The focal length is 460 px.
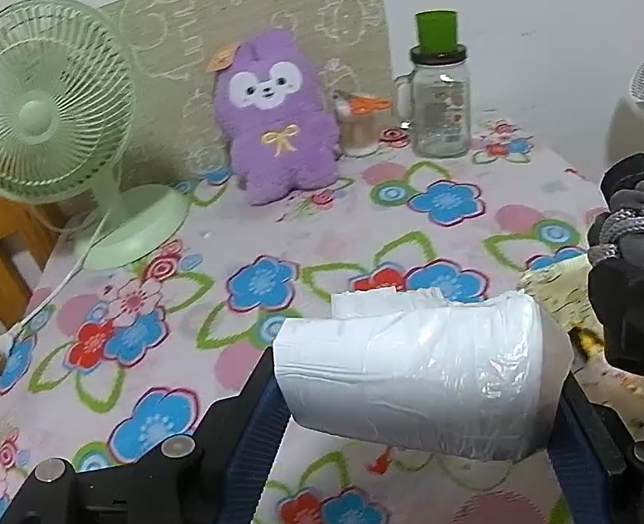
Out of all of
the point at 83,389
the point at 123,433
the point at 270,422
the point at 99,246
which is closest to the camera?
the point at 270,422

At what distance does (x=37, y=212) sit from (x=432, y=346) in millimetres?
706

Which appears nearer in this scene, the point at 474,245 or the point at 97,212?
the point at 474,245

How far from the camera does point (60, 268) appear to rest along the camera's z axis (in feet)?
1.821

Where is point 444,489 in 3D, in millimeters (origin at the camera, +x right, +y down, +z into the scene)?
(70, 142, 256)

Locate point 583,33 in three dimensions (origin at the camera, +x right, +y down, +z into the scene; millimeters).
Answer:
(436, -396, 635)

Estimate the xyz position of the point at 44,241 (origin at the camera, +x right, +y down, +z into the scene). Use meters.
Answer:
(-0.444, -0.025, 0.639)

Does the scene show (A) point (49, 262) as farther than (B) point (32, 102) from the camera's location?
Yes

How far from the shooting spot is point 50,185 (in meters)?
0.424

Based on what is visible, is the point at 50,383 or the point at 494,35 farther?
the point at 494,35

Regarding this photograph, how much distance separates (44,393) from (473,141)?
0.609 m

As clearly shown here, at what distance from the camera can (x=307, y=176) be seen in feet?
1.828

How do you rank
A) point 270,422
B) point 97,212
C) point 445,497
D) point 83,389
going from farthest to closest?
point 97,212
point 83,389
point 445,497
point 270,422

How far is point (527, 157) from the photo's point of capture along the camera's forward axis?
0.542 meters

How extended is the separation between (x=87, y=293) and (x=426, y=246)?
38.8 cm

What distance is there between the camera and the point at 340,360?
3.70 inches

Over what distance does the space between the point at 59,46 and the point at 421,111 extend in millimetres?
426

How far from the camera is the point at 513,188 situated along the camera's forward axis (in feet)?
1.612

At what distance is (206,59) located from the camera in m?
0.586

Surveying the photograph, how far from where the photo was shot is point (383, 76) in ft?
2.116

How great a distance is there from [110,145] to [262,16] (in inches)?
11.02

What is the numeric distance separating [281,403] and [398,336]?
34mm

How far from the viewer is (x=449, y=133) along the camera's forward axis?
0.551m
